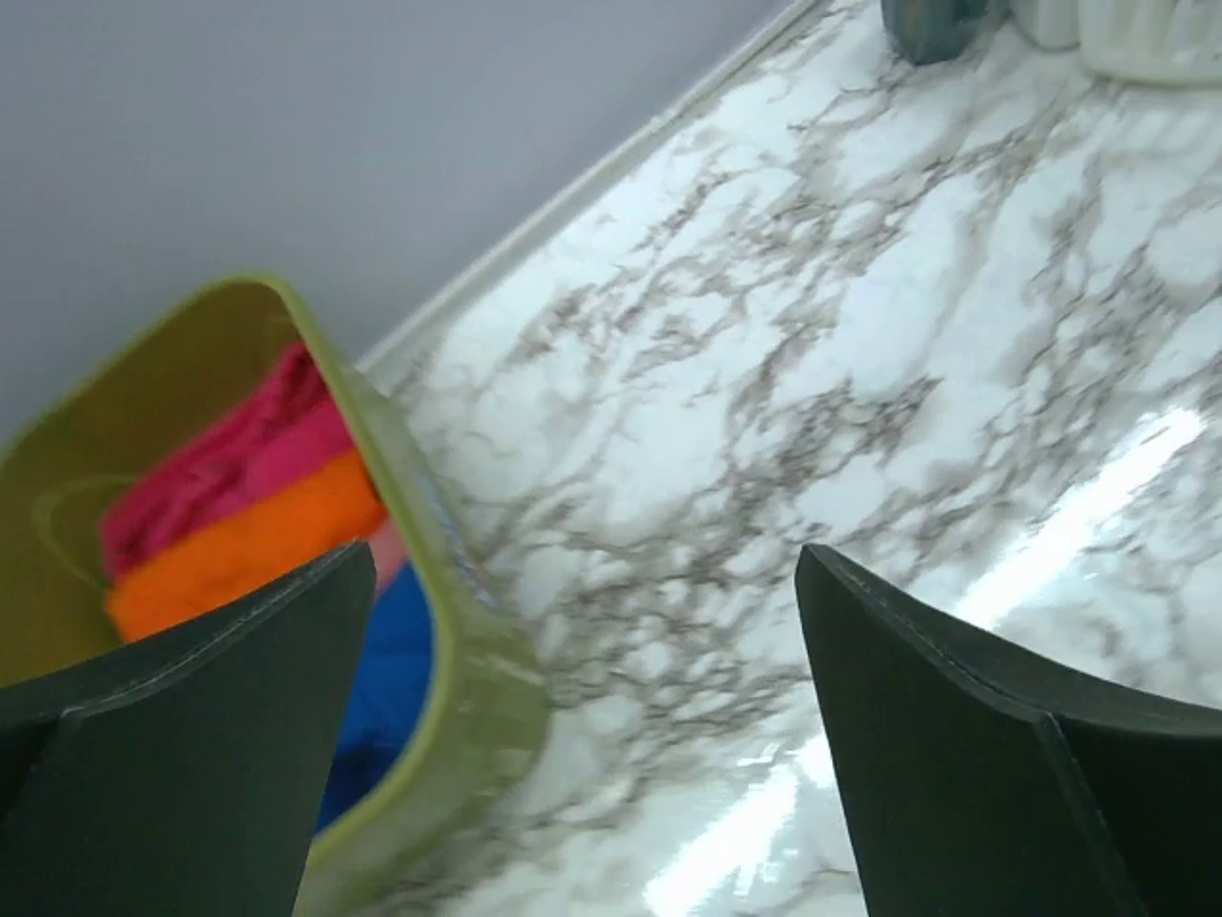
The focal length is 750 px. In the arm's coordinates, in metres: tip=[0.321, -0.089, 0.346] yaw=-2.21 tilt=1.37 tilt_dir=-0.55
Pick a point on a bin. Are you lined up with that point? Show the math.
Bin: at (482, 730)
Going straight down, the gripper lands at: (827, 746)
Error right in the picture ≈ -0.153 m
Error up in the picture ≈ 0.003 m
Picture right, in the arm's axes = (cos(yaw), sin(yaw)) = (cos(-2.21), sin(-2.21)) = (-0.597, -0.803)
Picture up, in the arm's axes = (-sin(yaw), cos(yaw)) = (0.803, -0.597)
Move = error right × picture right + error up × picture up = -0.153 × (-0.597, -0.803) + 0.003 × (0.803, -0.597) = (0.094, 0.121) m
Goal = tip + move = (0.321, -0.089) + (0.094, 0.121) = (0.415, 0.032) m
Length of the move = √(0.094² + 0.121²) = 0.153 m
Lined up (within 0.02 m)? 0.153 ≥ 0.02, so no
